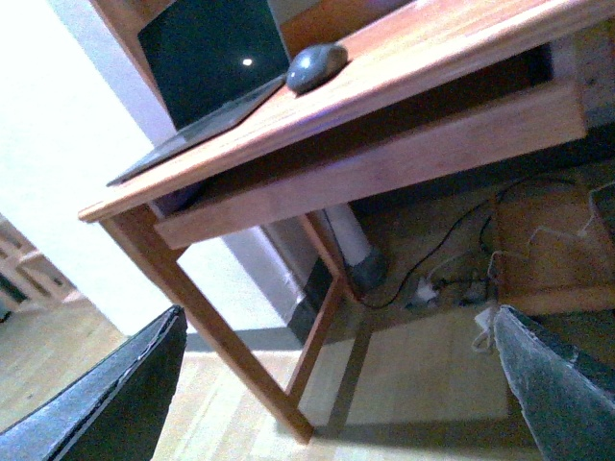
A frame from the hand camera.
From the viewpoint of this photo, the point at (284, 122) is 35.4 cm away.
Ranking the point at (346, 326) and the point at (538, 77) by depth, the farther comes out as the point at (346, 326).
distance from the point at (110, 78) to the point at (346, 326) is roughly 93.9 cm
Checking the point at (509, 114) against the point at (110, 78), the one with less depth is the point at (509, 114).
